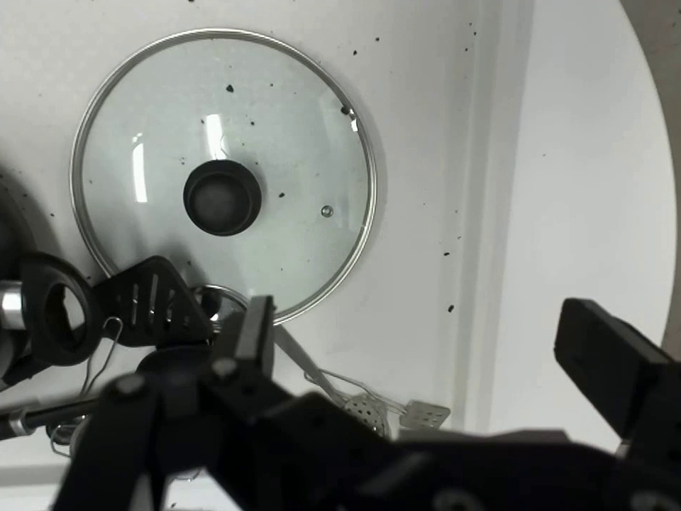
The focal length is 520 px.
Operator: How far is the spot at pixel (x=430, y=423) from me, looking through this camera?
A. 1298 millimetres
B. 505 millimetres
C. 810 millimetres
D. 315 millimetres
Robot: B. 505 millimetres
Operator: How far is the spot at pixel (x=316, y=353) from me, looking through this camera?
A. 226 millimetres
B. 475 millimetres
Robot: B. 475 millimetres
Operator: How far is the black spatula at (x=148, y=306) from me, looking through this camera?
A. 194 millimetres
B. 417 millimetres
Robot: B. 417 millimetres
Operator: How far is the small metal turner at (x=425, y=415) from me, looking through this camera?
A. 1243 millimetres
B. 791 millimetres
C. 321 millimetres
D. 504 millimetres
Robot: D. 504 millimetres
Operator: How far is the lid at (x=233, y=150) from me, looking through this camera?
A. 192 millimetres
B. 415 millimetres
Robot: B. 415 millimetres
